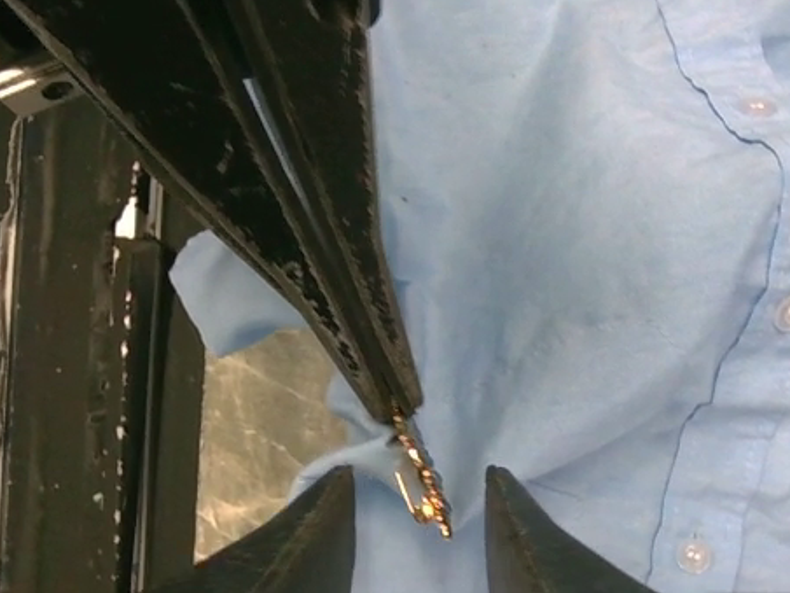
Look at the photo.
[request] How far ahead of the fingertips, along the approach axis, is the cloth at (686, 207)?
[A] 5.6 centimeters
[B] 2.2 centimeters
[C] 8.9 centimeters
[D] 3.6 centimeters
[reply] [C]
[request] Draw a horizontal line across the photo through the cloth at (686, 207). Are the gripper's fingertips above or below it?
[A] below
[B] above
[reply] [A]
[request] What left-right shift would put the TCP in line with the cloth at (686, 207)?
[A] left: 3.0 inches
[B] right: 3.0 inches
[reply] [B]
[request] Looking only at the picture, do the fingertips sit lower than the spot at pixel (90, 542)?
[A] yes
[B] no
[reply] [B]
